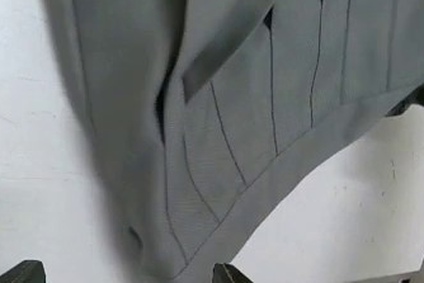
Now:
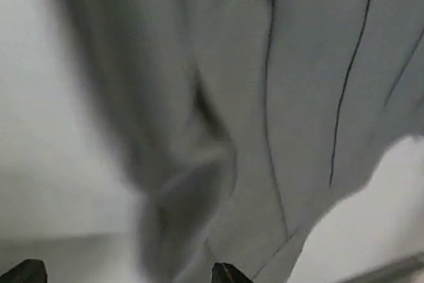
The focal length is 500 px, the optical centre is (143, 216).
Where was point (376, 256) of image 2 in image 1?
[329, 273]
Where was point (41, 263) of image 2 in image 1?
on the gripper
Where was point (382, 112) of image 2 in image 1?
[272, 134]
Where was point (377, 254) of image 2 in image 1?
[330, 270]
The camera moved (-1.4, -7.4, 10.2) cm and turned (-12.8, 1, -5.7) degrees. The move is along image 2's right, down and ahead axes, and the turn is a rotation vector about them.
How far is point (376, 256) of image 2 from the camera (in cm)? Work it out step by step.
Match in image 1: (329, 273)
Lens distortion: small
With the camera's turn undone = (329, 273) rotated by (12.8, -1, 5.7) degrees = (317, 179)
Parallax in y = 179 − 256 = -77 px
Pixels from centre = 179 − 216 = -37 px
Depth = (focal length × move down − pixels from centre × move ahead) / parallax = (500 × (-7.4) − (-37) × 10.2) / (-77) = (-3700 − (-377.4)) / (-77) = -3322.6 / (-77) = 43.2 cm
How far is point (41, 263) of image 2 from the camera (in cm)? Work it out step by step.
Match in image 1: it moves with the camera, so can't triangulate
Depth by eye ≈ 14.3 cm
